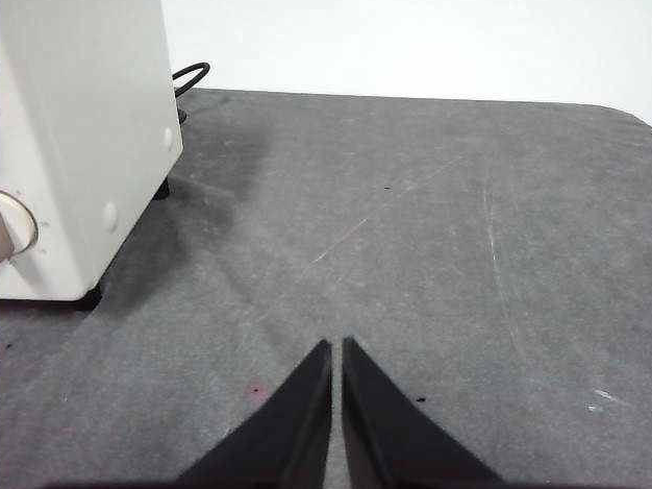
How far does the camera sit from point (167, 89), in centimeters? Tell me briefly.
Point (167, 89) is at a depth of 37.2 cm.
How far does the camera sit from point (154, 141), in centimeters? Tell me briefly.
Point (154, 141) has a depth from the camera of 35.1 cm.
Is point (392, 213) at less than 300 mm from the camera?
no
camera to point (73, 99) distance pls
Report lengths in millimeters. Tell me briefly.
Seen from the camera, point (73, 99) lies at a depth of 238 mm.
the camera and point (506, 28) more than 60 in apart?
no
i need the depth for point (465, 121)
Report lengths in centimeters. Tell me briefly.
The range from the camera to point (465, 121) is 61.3 cm.
